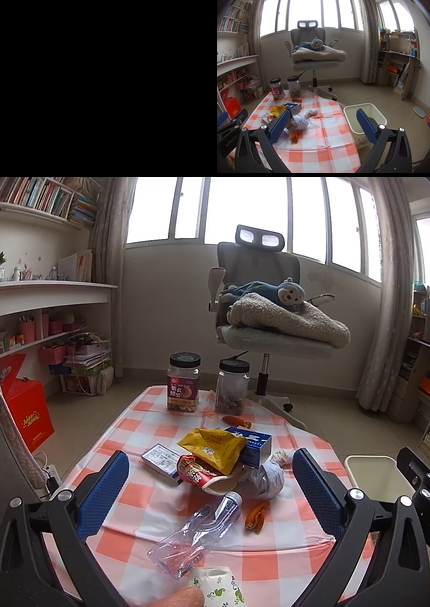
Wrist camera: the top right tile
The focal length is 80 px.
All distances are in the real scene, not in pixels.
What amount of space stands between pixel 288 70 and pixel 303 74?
0.281 metres

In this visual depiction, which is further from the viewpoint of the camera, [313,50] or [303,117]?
[313,50]

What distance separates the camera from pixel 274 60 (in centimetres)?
125.9

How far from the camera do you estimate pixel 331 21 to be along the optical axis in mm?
1201

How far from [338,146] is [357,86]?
1.338 metres

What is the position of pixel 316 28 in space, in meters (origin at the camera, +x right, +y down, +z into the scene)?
(-0.110, -0.903, 1.022)

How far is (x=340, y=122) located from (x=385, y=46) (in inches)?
77.16

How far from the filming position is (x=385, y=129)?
5.7cm

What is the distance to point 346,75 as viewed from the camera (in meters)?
1.618

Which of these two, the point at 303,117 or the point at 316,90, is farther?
the point at 316,90

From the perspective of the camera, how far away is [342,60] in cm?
83.9

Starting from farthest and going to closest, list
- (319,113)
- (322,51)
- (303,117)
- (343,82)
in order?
(343,82), (322,51), (319,113), (303,117)

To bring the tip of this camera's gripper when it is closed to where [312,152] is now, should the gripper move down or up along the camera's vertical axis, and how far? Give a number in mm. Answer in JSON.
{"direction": "down", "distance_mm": 212}

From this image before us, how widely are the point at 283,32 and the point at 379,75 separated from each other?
2036 mm

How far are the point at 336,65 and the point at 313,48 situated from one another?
0.284 meters

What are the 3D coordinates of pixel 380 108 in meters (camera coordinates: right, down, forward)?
(0.707, 0.262, 0.813)

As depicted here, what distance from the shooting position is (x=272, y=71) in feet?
4.329

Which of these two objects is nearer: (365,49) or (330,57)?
(330,57)

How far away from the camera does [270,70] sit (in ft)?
4.296

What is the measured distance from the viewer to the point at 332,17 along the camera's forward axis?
3.823 ft

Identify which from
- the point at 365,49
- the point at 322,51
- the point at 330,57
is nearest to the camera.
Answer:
the point at 330,57

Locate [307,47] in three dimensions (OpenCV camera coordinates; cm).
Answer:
(-15.8, -40.4, 75.6)

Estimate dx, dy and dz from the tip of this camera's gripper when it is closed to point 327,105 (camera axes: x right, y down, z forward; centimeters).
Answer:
(2.6, 8.3, 40.1)

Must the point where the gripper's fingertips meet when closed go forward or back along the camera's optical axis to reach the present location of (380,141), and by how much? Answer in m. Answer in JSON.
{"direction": "back", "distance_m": 0.084}

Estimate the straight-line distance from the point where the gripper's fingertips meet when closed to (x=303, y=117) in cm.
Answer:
26.2

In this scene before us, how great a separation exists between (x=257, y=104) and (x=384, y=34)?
2.869 meters

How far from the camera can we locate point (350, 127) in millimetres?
342
